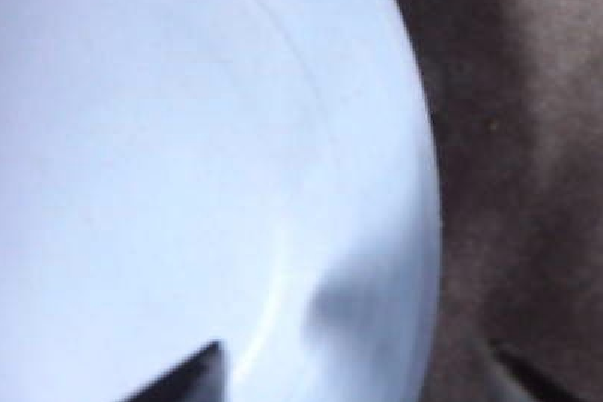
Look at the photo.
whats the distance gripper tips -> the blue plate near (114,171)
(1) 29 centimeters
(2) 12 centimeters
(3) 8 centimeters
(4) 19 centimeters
3
